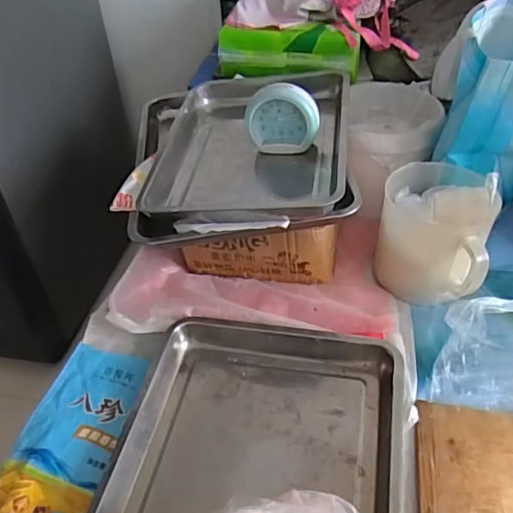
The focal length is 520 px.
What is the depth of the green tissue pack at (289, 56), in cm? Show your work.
Edges: (217, 47), (360, 53)
Physical size ≈ 27.5 cm
Apparent size = √((360 − 217)² + (53 − 47)²) = 143 px
Depth = focal length × physical size ÷ apparent size = 520 × 27.5 ÷ 143 = 100.0 cm
